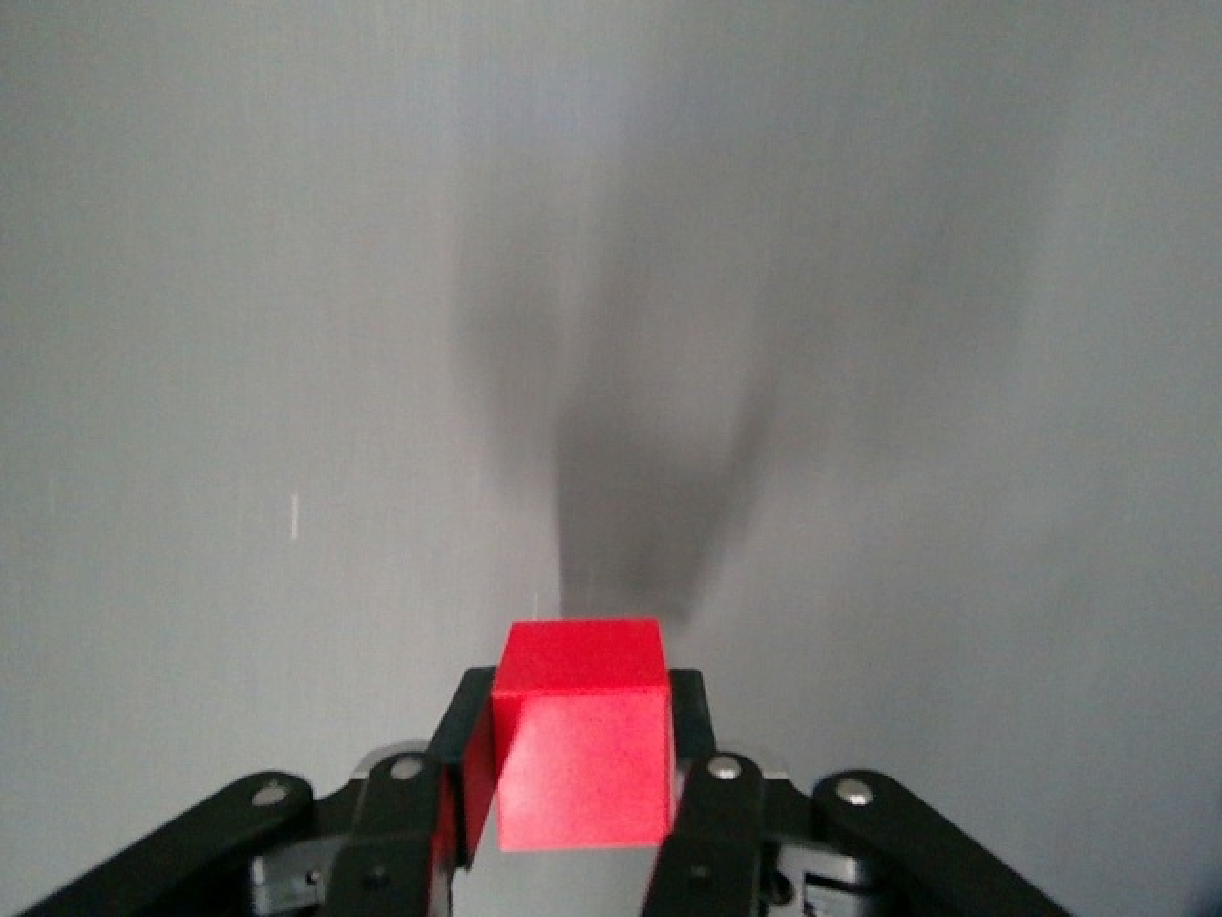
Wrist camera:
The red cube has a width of 3 centimetres.
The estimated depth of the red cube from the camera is 14 centimetres.
